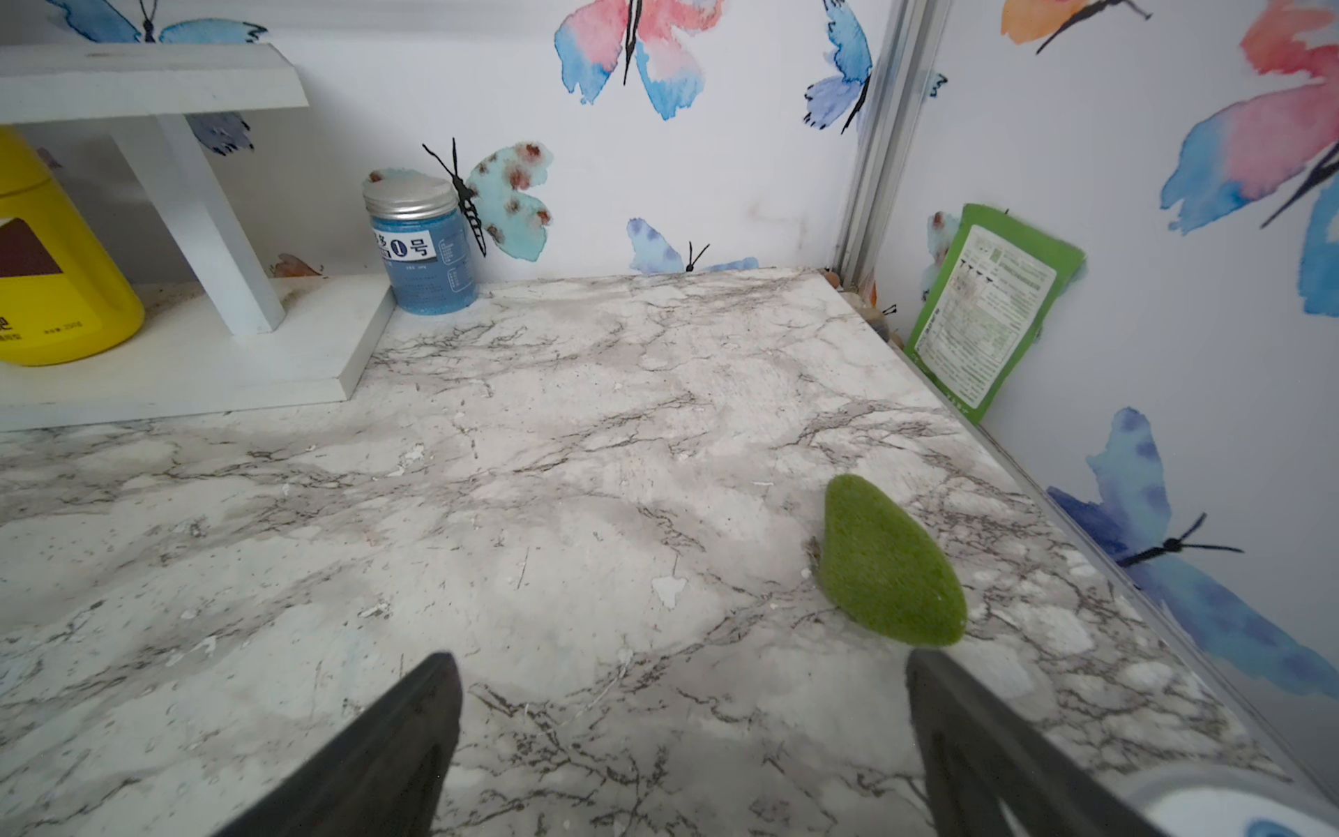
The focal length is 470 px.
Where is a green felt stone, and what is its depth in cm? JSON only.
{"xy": [886, 573], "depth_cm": 19.5}
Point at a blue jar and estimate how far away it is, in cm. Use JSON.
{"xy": [411, 201], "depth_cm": 33.5}
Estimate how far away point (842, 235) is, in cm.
49.3
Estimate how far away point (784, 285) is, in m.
0.46
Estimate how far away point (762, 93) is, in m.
0.41
